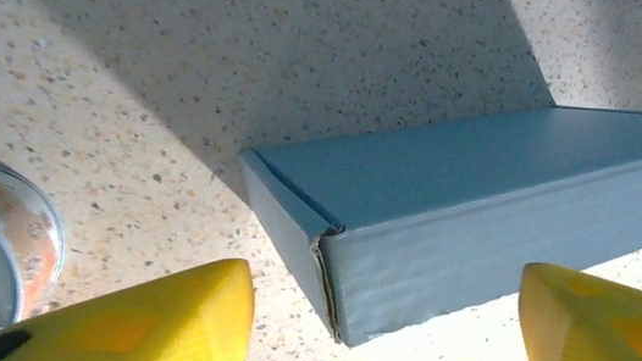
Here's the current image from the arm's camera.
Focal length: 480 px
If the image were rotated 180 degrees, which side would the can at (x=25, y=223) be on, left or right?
right
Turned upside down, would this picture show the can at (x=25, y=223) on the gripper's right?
yes
